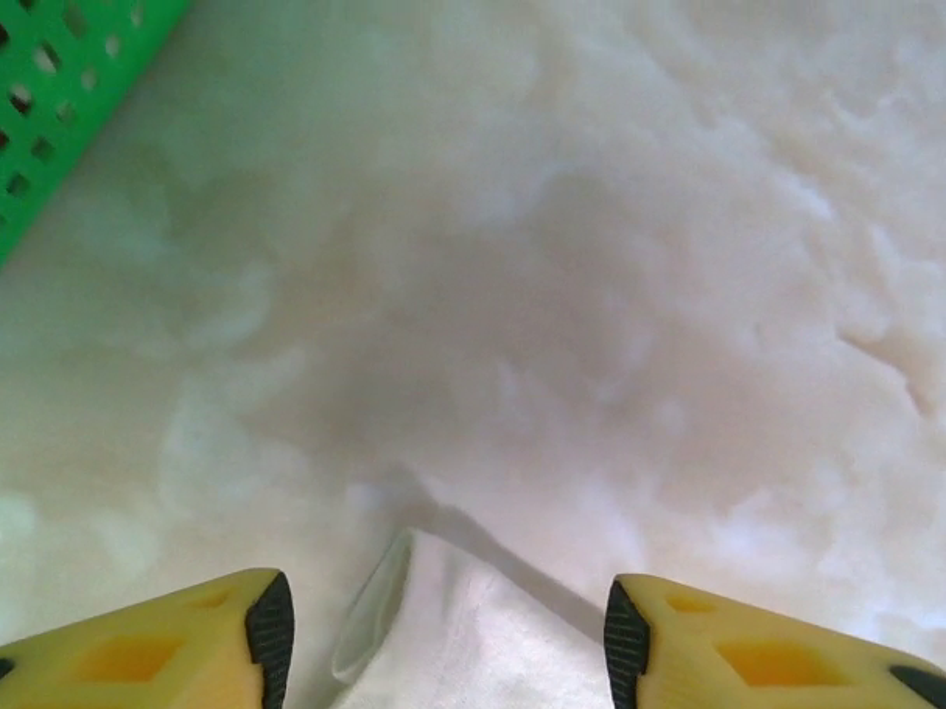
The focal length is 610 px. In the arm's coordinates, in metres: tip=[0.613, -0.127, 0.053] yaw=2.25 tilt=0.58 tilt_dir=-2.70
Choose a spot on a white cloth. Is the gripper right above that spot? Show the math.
White cloth: pixel (448, 656)
Where the gripper would land: (426, 563)
Error right in the picture ≈ 0.004 m
Error up in the picture ≈ -0.019 m
Picture right, in the arm's axes = (cos(yaw), sin(yaw)) = (cos(2.25), sin(2.25)) = (-0.628, 0.778)
Picture up, in the arm's axes = (-sin(yaw), cos(yaw)) = (-0.778, -0.628)
Move = error right × picture right + error up × picture up = 0.004 × (-0.628, 0.778) + (-0.019) × (-0.778, -0.628) = (0.012, 0.015) m
Goal = tip + move = (0.613, -0.127) + (0.012, 0.015) = (0.625, -0.112) m
Length of the move = √(0.012² + 0.015²) = 0.019 m
Lined up (within 0.02 m)? 0.019 < 0.02, so yes
